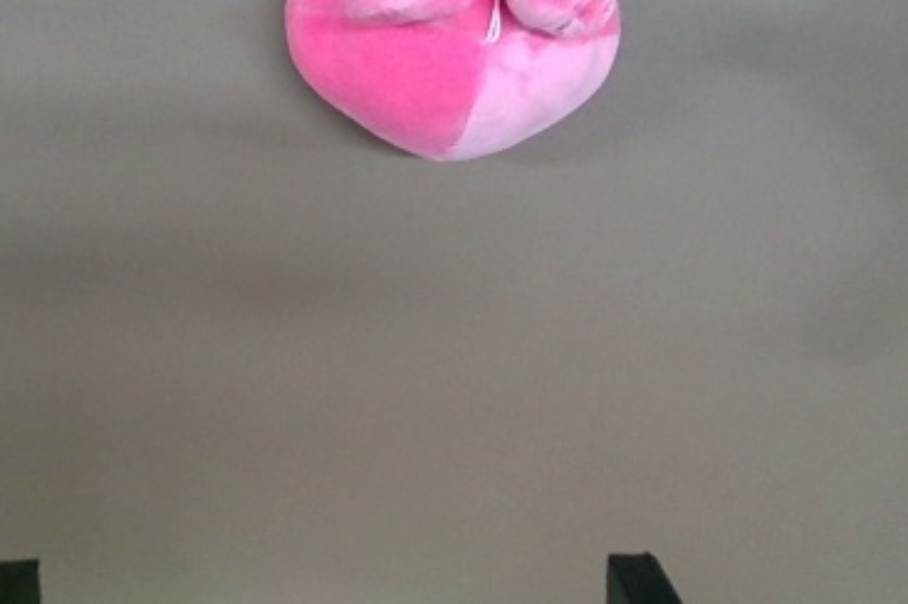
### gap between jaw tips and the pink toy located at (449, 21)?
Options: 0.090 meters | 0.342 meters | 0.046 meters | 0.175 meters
0.342 meters

